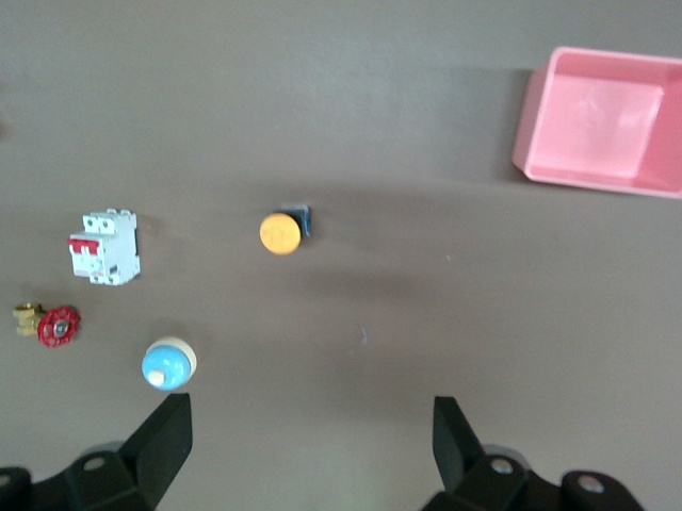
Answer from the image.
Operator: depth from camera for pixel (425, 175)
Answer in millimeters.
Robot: Approx. 446 millimetres.
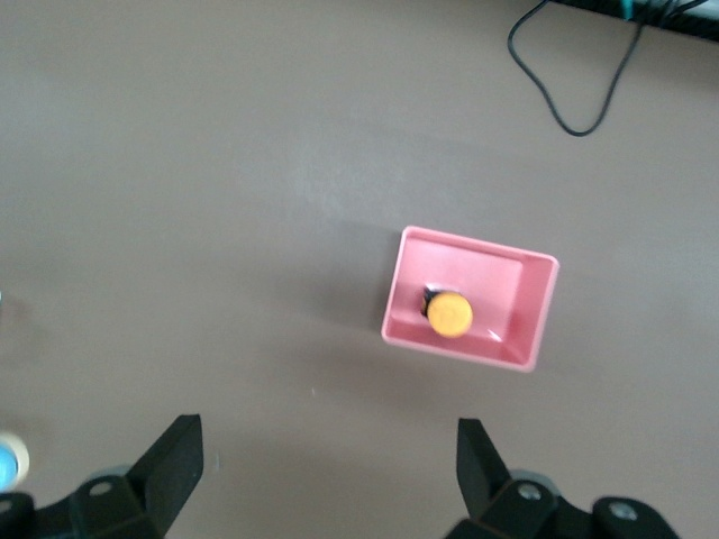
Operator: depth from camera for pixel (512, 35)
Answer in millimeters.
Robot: Approx. 448 millimetres.
